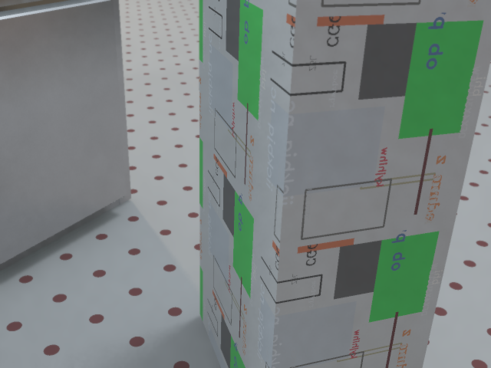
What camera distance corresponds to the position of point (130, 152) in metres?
0.48

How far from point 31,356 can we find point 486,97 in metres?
0.54

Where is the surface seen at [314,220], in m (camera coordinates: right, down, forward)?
(0.020, 0.011, 0.171)

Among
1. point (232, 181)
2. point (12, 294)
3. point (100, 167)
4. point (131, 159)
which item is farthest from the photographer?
point (131, 159)

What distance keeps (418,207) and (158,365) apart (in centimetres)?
14.6

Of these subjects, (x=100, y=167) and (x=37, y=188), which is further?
(x=100, y=167)

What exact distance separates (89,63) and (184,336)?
156 millimetres

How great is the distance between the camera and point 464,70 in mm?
164

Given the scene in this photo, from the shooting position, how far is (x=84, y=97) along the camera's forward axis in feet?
1.07

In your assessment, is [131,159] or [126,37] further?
[126,37]

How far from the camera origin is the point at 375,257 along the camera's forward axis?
0.18m

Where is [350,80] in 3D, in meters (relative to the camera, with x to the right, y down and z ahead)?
(0.027, -0.027, 0.154)

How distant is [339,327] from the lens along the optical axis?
194 mm

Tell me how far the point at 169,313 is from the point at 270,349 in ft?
0.39

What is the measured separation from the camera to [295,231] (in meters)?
0.17

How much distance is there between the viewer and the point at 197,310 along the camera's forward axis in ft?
0.99

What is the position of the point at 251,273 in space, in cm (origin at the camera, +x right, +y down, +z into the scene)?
(0.2, 3.1, 20.2)

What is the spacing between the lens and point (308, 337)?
7.54 inches

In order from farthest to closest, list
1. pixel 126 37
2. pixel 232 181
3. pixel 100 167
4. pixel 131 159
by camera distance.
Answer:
pixel 126 37 → pixel 131 159 → pixel 100 167 → pixel 232 181

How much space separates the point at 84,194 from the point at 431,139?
23.0 cm

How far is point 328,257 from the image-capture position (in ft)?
0.59

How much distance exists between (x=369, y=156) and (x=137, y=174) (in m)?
0.30
